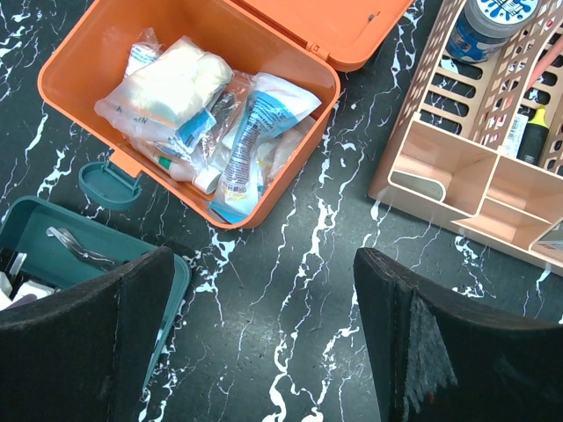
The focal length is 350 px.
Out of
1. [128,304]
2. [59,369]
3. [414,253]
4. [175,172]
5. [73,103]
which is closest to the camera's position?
[59,369]

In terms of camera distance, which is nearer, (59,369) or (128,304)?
(59,369)

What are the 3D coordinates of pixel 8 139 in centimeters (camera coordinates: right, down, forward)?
(-33.0, -9.0, 41.2)

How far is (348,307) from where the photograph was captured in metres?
0.382

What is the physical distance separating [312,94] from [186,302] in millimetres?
260

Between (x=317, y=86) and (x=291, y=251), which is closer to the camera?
(x=317, y=86)

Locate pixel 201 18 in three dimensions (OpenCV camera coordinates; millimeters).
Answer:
(-80, -194, 338)

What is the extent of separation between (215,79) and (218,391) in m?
0.327

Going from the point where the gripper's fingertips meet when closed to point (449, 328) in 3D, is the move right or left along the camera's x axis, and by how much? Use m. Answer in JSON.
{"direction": "right", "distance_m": 0.042}

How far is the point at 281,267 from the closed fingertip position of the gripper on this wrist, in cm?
24.3

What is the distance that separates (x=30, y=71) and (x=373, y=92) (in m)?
0.415

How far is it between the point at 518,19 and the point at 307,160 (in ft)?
0.795

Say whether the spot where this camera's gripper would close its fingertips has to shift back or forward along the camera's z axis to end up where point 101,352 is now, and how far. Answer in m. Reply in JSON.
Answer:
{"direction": "back", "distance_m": 0.064}

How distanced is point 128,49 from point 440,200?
1.121 feet

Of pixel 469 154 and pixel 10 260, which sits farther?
pixel 469 154

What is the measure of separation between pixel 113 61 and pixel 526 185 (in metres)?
0.424

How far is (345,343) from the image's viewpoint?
0.378 m

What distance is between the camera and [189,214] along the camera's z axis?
397mm

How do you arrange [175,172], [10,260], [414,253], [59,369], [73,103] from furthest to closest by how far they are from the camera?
[414,253]
[175,172]
[73,103]
[10,260]
[59,369]

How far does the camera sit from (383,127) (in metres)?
0.397

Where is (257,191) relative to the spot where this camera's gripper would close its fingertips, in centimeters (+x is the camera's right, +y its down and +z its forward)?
(-1.6, -3.9, 18.7)

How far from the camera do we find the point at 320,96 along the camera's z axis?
0.320 metres

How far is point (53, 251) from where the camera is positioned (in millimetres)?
396

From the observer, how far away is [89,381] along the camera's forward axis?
0.264ft

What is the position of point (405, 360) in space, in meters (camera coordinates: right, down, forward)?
(0.033, 0.040, 0.094)

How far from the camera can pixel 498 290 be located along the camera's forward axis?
0.377 metres

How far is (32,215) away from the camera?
1.315 ft
